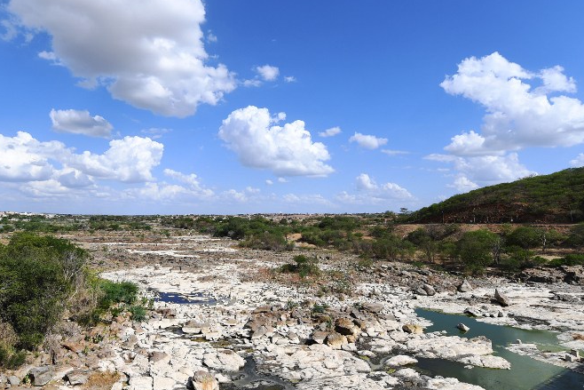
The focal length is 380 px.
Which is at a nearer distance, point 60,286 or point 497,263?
point 60,286

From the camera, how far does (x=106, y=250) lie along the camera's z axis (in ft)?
161

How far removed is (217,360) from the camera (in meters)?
14.1

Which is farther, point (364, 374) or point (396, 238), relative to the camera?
point (396, 238)

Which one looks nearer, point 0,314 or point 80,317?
point 0,314

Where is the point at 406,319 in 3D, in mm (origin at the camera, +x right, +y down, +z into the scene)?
(5993, 6532, 20608)

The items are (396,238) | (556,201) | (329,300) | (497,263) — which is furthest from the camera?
(556,201)

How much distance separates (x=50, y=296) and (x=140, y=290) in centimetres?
1183

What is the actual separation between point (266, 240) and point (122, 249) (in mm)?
19761

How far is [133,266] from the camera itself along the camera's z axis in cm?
3677

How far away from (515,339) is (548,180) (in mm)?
72566

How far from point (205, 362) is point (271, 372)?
2.44 m

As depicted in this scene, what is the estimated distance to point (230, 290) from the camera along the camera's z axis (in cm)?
2684

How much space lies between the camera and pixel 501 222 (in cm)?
6722

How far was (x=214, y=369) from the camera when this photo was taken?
13.6m

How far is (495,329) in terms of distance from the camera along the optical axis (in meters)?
19.9

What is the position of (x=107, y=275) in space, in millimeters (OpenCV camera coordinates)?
(-15288, 6715, 31251)

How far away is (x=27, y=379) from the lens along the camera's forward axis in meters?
11.6

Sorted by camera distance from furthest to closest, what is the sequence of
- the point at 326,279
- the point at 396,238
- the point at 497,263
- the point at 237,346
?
the point at 396,238 → the point at 497,263 → the point at 326,279 → the point at 237,346

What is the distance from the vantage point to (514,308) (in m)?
23.2

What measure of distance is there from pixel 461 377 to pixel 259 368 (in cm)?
706

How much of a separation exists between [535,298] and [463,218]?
2069 inches

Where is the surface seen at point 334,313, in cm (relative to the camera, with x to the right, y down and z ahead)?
(215, 614, 2019)
